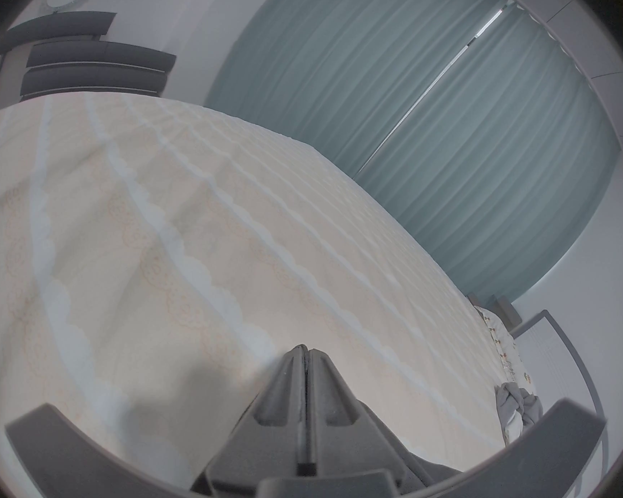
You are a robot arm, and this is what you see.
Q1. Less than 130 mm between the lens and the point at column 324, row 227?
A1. no

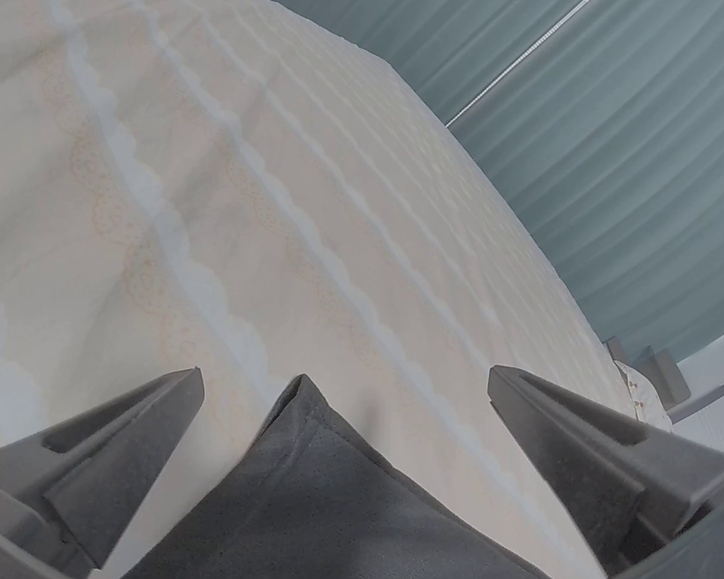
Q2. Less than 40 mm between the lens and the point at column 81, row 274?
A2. no

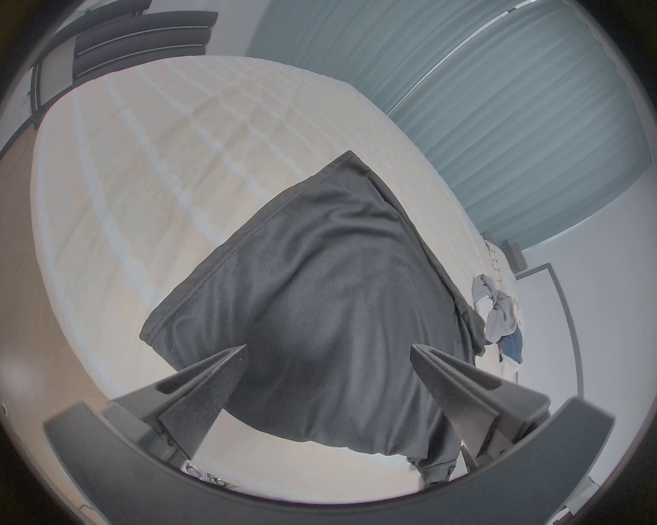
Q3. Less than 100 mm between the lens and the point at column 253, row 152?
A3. no

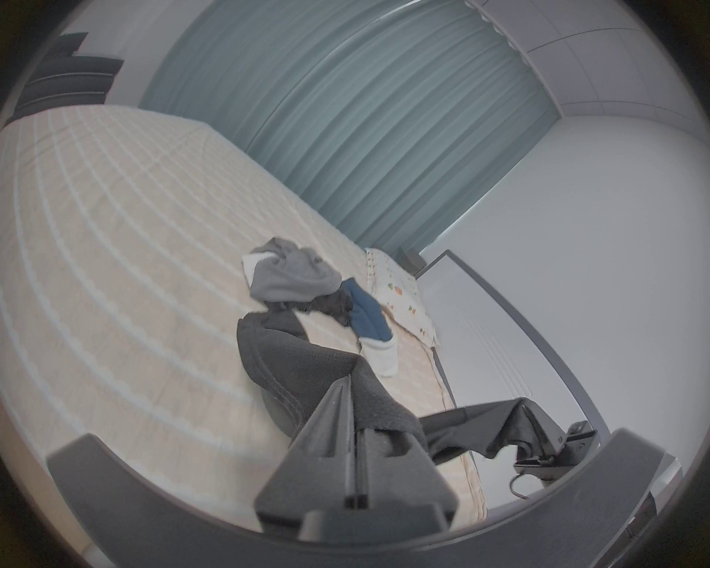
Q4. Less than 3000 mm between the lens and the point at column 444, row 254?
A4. yes

